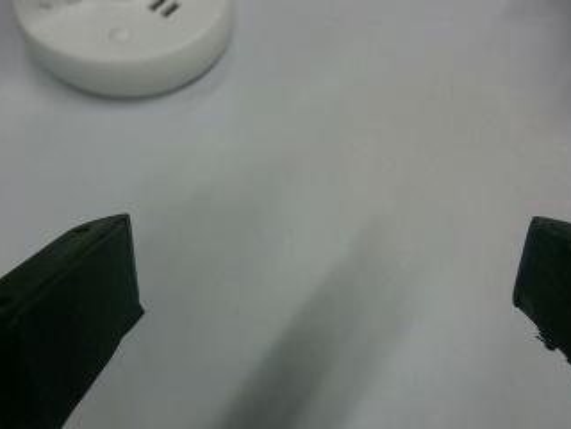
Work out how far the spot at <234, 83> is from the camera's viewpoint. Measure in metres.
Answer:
0.233m.
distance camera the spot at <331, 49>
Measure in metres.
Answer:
0.252m.
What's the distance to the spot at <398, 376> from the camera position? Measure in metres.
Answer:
0.166m.
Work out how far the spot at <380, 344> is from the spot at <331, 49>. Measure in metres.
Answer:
0.184m.
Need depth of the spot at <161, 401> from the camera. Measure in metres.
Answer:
0.155m.
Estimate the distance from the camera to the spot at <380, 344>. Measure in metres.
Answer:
0.171m.
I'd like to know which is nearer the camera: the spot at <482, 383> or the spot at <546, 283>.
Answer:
The spot at <546, 283>.
